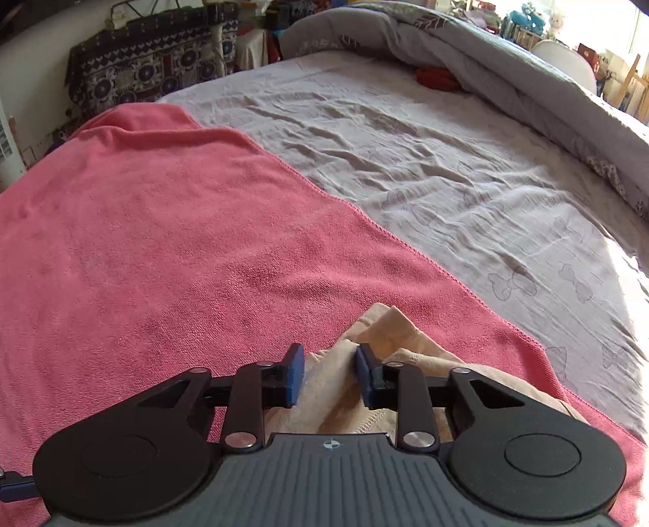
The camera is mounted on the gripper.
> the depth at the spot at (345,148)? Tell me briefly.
Looks like 33.1 centimeters.
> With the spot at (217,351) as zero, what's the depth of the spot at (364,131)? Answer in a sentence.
My estimate is 18.8 centimeters.
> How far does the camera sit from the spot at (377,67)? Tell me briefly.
About 58.3 centimeters.
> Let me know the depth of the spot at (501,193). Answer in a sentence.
It's 32.8 centimeters away.
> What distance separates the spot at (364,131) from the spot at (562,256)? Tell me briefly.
About 29.4 centimeters.
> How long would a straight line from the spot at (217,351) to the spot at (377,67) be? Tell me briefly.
Looks like 70.4 centimeters.
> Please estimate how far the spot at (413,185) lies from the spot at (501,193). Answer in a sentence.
It comes to 12.9 centimeters.
